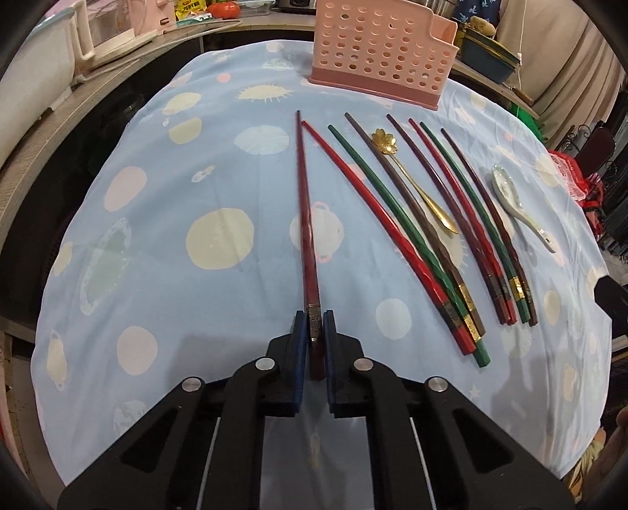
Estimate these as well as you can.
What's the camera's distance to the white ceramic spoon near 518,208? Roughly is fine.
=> 19 cm, roughly.
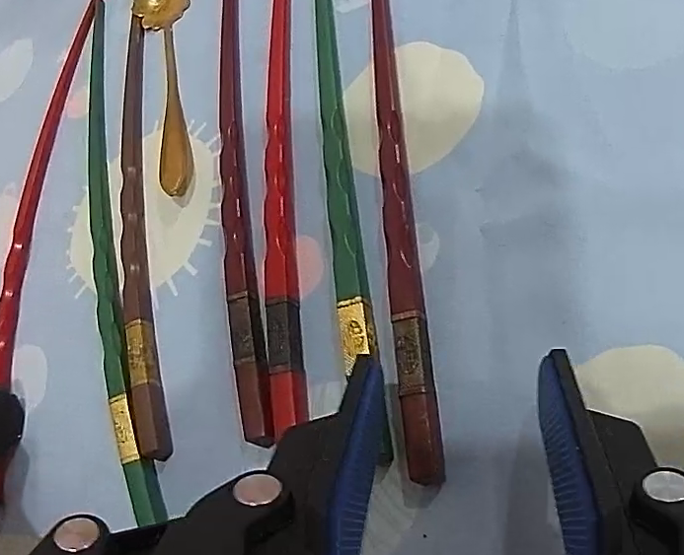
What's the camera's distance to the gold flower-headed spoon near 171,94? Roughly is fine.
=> 21 cm, roughly.
